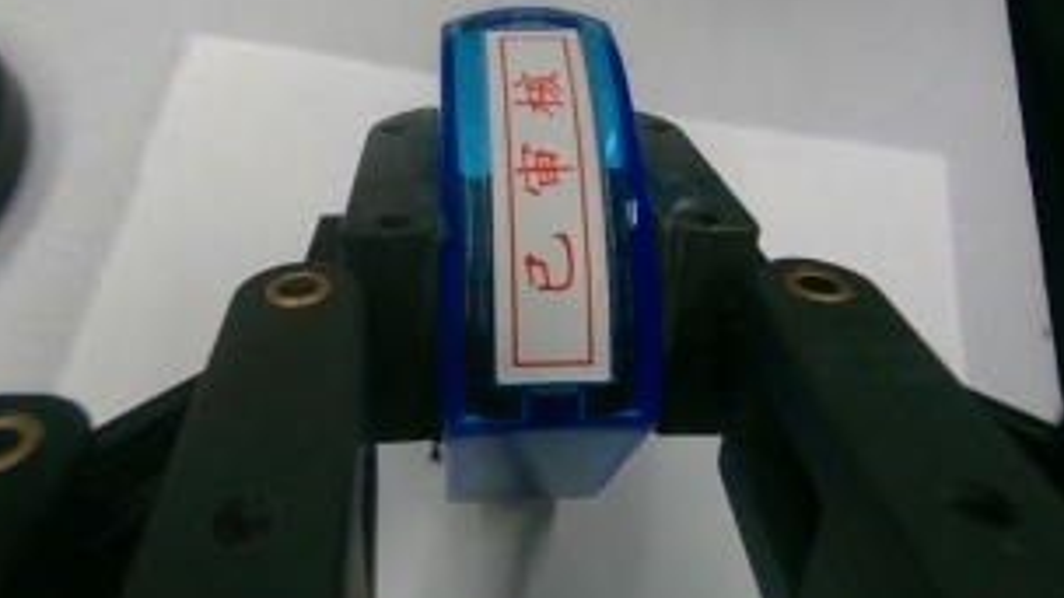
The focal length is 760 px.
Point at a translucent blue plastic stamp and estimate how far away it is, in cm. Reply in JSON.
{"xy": [547, 250], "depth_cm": 8.6}
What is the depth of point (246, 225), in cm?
13.5
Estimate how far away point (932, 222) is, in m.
0.140
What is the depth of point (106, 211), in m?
0.136
